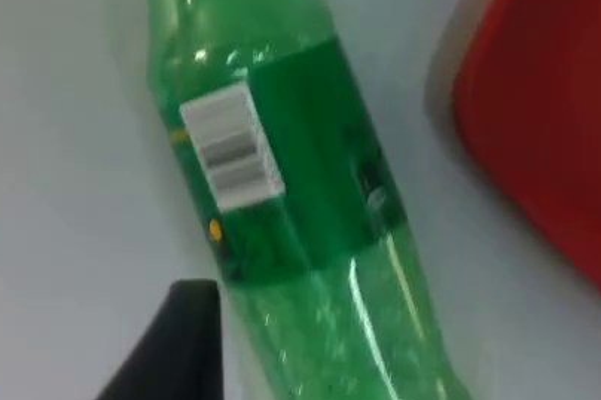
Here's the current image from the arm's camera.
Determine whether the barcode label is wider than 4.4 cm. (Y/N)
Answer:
N.
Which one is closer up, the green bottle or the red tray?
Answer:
green bottle
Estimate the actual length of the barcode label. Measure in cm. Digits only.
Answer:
3.4
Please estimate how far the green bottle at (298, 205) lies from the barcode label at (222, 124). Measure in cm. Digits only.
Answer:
3.2
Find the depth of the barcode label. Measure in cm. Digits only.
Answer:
26.5
